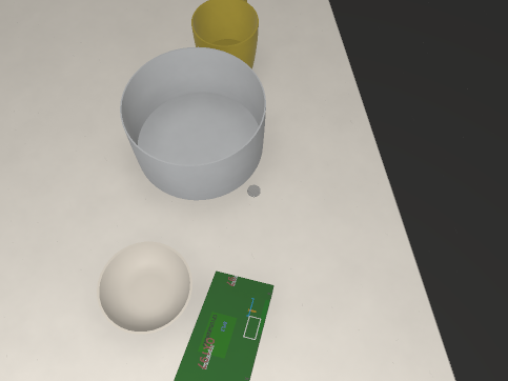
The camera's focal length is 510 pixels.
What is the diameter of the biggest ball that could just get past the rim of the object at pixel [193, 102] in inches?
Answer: 7.3 in.
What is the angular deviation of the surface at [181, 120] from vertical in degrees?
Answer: 90°.
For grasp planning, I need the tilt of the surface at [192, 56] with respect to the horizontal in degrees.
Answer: 90°.
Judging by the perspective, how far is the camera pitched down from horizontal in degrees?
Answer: 63°.
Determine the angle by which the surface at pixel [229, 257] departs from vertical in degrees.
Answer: 90°.
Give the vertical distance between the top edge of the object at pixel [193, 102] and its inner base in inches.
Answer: 3.7 in.
